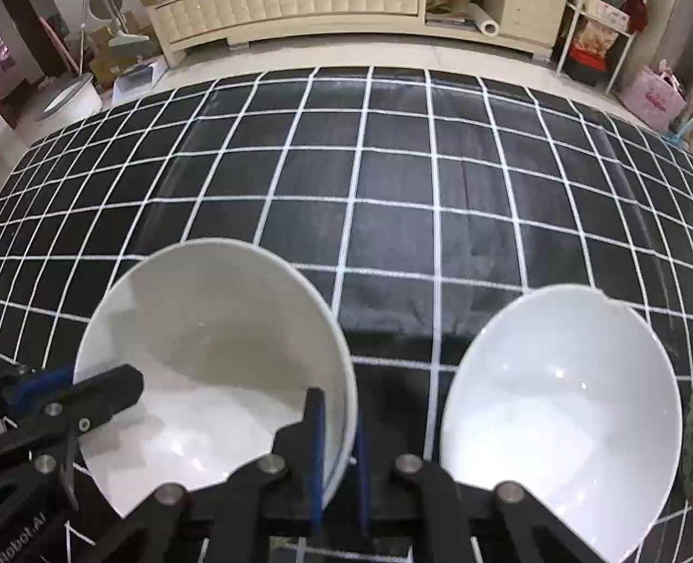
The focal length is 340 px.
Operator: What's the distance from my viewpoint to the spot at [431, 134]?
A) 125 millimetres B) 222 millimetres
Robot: B) 222 millimetres
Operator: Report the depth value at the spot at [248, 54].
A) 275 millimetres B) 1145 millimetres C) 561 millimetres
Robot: B) 1145 millimetres
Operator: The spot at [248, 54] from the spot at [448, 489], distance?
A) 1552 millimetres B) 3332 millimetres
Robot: A) 1552 millimetres
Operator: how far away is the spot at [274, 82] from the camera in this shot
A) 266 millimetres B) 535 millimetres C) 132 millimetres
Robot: A) 266 millimetres
